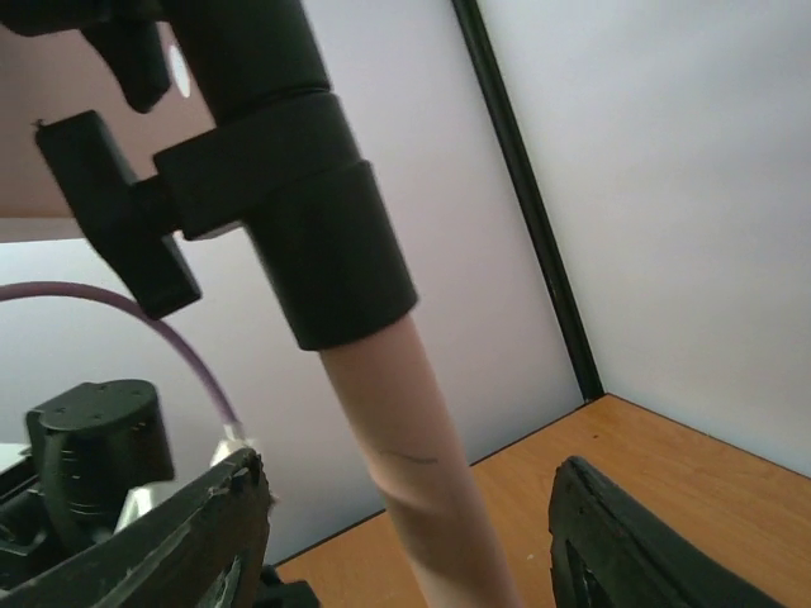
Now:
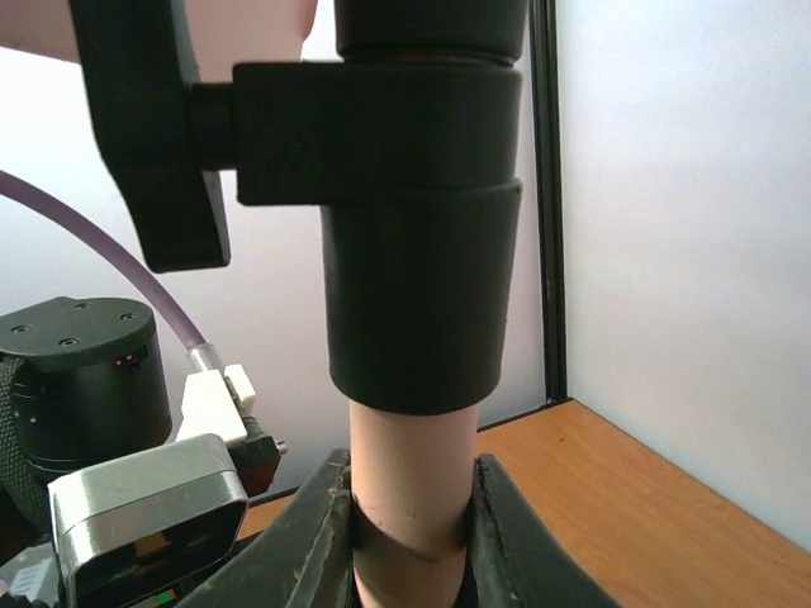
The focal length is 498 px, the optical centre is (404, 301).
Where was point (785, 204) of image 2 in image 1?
[722, 141]
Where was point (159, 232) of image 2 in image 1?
on the gripper
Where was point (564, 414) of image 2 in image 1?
[598, 411]
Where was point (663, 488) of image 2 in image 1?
[704, 465]
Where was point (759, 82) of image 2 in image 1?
[661, 34]
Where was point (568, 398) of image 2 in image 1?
[604, 394]
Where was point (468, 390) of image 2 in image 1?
on the gripper
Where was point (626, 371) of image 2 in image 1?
[645, 352]
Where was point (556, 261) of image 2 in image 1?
[553, 258]
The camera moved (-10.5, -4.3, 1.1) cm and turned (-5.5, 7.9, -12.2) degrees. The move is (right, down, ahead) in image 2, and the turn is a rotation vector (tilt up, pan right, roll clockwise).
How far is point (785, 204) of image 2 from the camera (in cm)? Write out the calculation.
In image 1: (722, 141)
Lens distortion: small
Without the rotation = (722, 141) rotated by (5.5, -7.9, 12.2) degrees = (670, 163)
Disparity in x = 670 - 785 = -115 px
Pixels from centre = 670 - 404 = 266 px
Depth = (focal length * move right - pixels from centre * move ahead) / disparity = (498 * (-10.5) - 266 * 1.1) / (-115) = (-5229 - 292.6) / (-115) = -5521.6 / (-115) = 48.0 cm
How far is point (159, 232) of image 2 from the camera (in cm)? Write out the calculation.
In image 1: it moves with the camera, so can't triangulate
Depth ~ 6.3 cm
